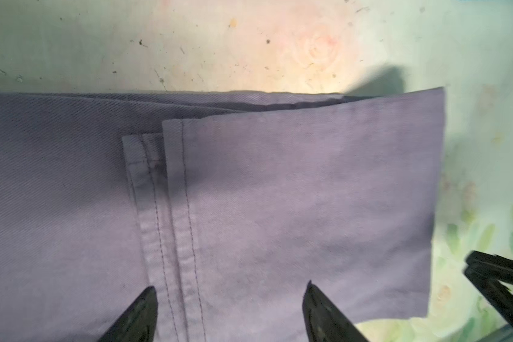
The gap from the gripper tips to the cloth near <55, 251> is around 12.7 centimetres.
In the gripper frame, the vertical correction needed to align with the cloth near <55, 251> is 2.2 centimetres down.
